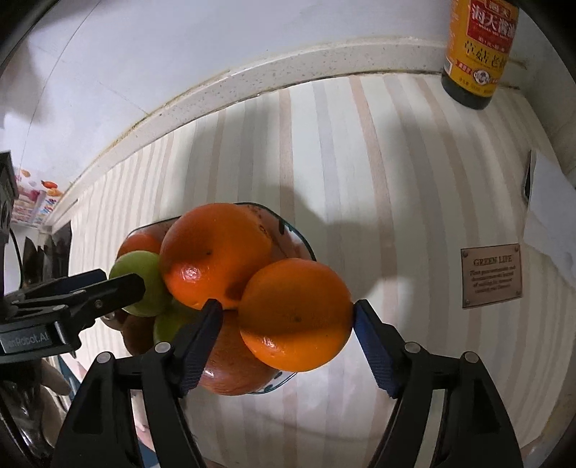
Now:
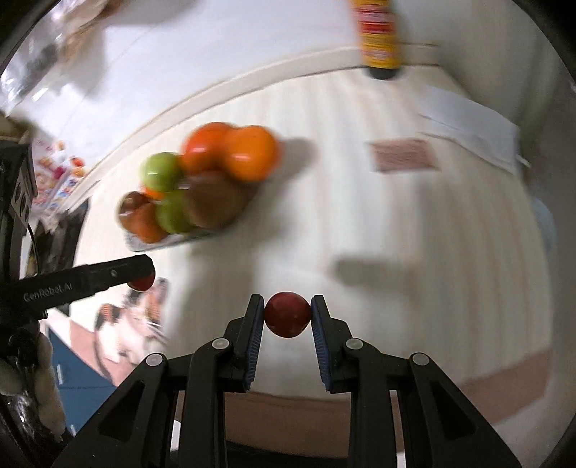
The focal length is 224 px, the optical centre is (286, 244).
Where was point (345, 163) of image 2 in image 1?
[428, 286]
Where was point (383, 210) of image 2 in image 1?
hidden
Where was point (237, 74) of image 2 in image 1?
[238, 66]
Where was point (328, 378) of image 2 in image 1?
on the gripper
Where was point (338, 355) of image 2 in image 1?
on the gripper
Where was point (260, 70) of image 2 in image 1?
[277, 61]
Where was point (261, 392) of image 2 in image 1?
out of view
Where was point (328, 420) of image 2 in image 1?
out of view
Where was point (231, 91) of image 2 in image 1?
[230, 93]
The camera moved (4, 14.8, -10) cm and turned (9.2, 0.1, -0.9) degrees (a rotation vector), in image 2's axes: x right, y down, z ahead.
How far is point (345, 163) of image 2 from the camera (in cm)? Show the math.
Same point in image 1: (428, 286)
Lens distortion: too large to triangulate
Depth by eye ≈ 23.6 cm
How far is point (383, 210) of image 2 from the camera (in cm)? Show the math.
Same point in image 1: hidden, so can't triangulate
Depth by eye ≈ 20.5 cm
